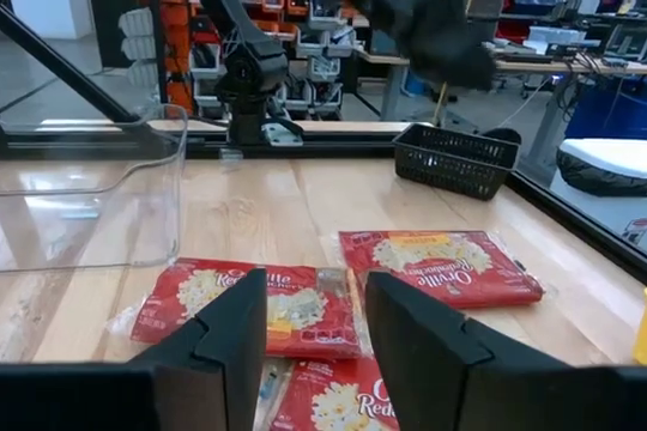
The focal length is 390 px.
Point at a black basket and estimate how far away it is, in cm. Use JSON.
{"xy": [458, 162], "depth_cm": 49.7}
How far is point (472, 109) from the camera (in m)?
3.634
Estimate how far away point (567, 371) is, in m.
0.040
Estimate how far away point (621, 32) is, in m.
4.160
